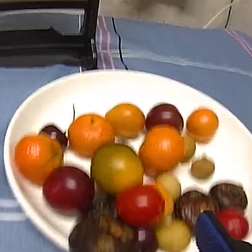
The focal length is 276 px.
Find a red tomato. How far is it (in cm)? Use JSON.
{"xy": [139, 204], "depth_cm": 15.9}
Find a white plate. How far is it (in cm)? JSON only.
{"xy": [241, 132], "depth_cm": 28.0}
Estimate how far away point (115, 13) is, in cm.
100.6
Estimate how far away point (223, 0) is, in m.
0.96
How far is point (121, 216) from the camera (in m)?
0.16
